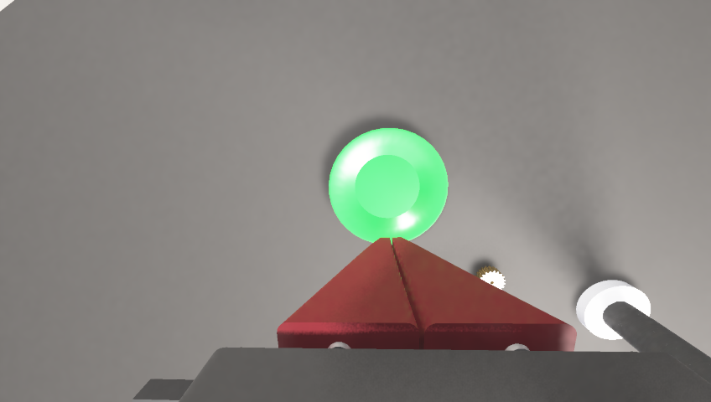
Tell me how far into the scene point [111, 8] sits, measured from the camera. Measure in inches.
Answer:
Roughly 14.4 inches
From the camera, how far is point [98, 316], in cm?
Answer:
Roughly 48.8 centimetres
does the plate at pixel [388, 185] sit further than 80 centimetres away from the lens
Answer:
No
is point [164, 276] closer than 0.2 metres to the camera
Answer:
No
